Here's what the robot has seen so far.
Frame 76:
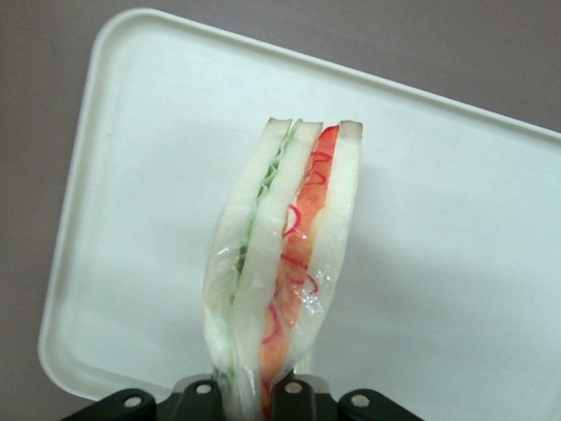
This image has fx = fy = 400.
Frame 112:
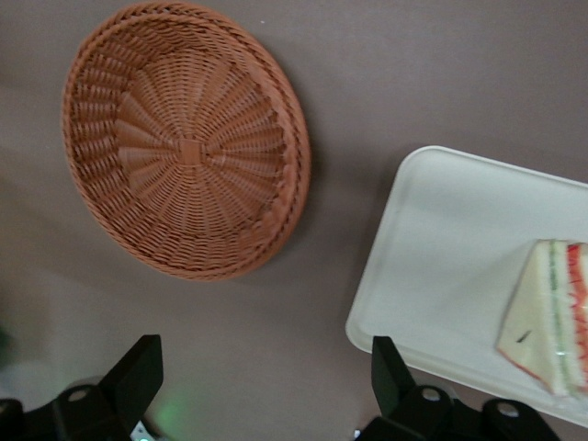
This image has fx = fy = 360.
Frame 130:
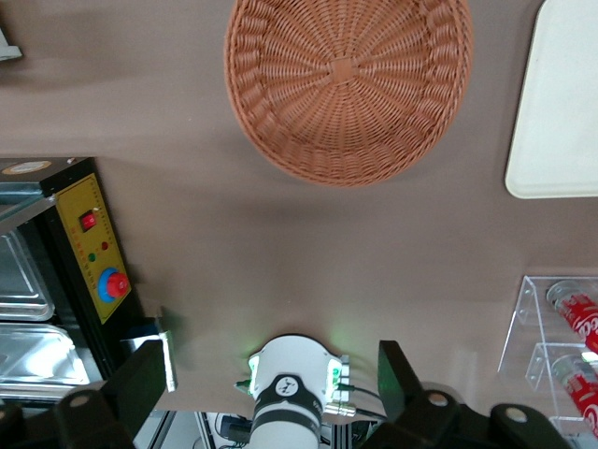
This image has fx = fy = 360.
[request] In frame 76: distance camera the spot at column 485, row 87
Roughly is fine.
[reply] I'd say 0.25 m.
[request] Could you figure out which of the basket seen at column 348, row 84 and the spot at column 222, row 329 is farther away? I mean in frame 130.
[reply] The more distant is the spot at column 222, row 329.
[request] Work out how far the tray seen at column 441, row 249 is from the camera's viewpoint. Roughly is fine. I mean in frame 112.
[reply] It's 0.40 m away.
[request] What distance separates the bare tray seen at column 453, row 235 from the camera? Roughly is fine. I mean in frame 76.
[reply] The camera is 0.26 m from the bare tray seen at column 453, row 235.
